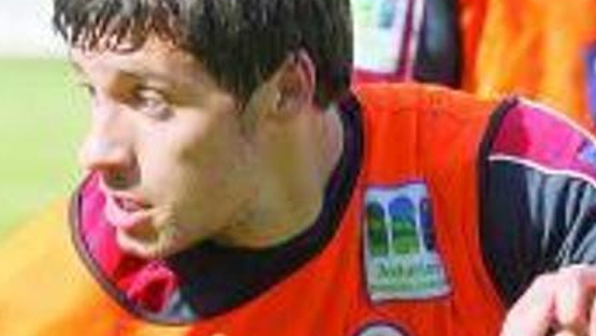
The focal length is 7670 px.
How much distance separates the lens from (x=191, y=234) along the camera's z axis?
845 cm

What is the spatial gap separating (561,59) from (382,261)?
3.09 metres

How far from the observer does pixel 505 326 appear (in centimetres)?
780

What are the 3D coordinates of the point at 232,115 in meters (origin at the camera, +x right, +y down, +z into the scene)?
(-0.07, -0.06, 8.41)

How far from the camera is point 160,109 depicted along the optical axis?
8.30 meters

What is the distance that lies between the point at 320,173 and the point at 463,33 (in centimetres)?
319

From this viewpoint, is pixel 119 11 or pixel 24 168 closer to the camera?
pixel 119 11

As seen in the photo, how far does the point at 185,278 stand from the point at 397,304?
0.29 meters

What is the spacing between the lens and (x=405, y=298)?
887cm

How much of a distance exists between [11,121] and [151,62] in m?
26.5

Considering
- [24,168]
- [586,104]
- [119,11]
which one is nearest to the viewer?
[119,11]

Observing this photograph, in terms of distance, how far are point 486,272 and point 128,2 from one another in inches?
33.8

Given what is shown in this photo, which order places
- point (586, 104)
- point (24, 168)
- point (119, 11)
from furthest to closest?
point (24, 168), point (586, 104), point (119, 11)

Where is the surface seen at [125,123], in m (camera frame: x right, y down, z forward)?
(-0.19, -0.05, 8.28)

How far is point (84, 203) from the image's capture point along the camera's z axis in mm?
8764

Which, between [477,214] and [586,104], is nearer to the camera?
[477,214]

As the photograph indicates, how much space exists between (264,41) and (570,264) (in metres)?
0.63

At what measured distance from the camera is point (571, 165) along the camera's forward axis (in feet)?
29.4

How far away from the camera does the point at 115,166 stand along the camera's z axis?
8.26m

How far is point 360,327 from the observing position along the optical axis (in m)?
8.84

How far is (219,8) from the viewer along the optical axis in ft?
27.2

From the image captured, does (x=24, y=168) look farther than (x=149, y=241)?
Yes

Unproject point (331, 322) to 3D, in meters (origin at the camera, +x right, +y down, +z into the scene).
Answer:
(0.04, 0.18, 8.82)
